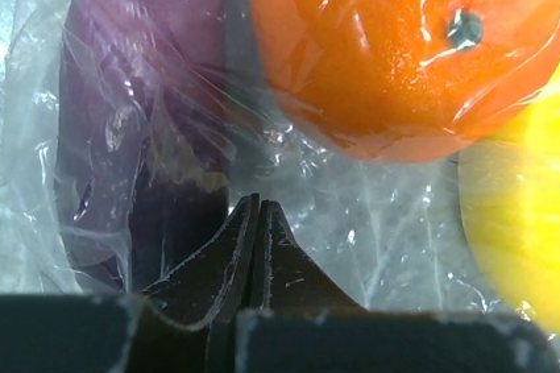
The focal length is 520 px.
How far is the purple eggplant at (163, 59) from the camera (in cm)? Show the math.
Actual size ~ 4.7 cm
Endpoints: (63, 56), (223, 62)
Apparent size = sqrt((223 - 63)**2 + (62 - 56)**2) = 160 px
Distance from the camera = focal length * actual size / apparent size = 520 * 4.7 / 160 = 15.3 cm
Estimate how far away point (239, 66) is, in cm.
16.1
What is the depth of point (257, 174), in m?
0.175
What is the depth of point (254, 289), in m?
0.089
